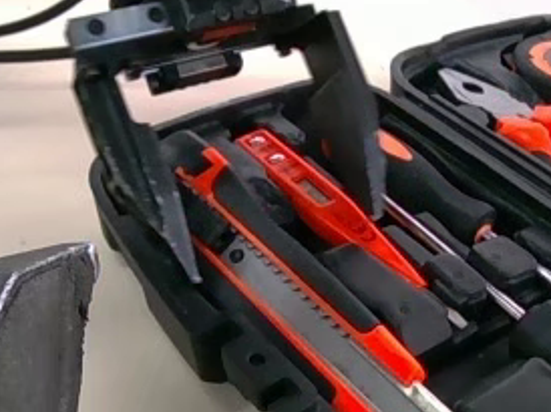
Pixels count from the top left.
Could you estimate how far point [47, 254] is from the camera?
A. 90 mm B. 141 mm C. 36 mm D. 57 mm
A.
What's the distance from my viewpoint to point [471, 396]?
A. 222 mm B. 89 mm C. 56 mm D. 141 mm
A.
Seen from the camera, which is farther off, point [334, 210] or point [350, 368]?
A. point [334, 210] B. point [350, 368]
A.
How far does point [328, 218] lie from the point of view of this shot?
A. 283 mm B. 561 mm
A.
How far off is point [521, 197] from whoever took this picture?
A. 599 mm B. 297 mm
B.
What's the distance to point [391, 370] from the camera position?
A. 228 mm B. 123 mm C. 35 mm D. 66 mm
A.
